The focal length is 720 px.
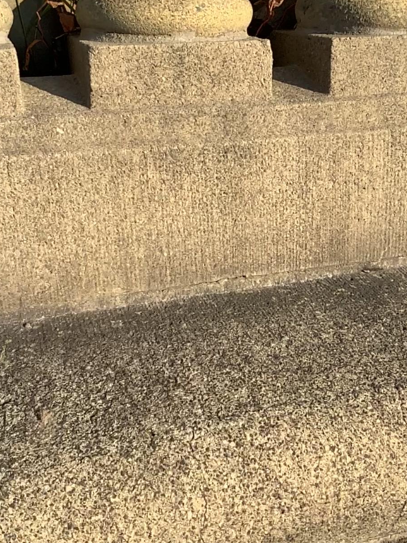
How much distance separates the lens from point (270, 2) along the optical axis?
93cm

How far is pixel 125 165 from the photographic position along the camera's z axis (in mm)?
705

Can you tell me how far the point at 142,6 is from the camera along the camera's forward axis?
70cm

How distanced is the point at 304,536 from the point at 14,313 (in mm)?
349

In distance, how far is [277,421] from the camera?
602 millimetres

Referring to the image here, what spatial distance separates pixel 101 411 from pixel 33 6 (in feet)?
1.63

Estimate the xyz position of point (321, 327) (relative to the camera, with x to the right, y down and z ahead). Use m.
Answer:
(0.12, 0.06, 0.72)

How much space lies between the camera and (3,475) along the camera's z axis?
1.79 ft

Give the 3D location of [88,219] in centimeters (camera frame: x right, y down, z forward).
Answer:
(-11, -5, 71)

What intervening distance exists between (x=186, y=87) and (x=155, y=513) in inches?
15.9

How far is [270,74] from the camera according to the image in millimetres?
814

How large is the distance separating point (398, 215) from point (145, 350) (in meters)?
0.34

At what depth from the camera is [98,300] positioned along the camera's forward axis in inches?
29.5

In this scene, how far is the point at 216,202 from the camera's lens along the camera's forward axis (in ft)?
2.45

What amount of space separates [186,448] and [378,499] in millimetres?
172

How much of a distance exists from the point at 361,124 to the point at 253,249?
180 mm

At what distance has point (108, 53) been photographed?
0.70 metres

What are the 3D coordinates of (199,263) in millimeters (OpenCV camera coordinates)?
(-4, -9, 766)
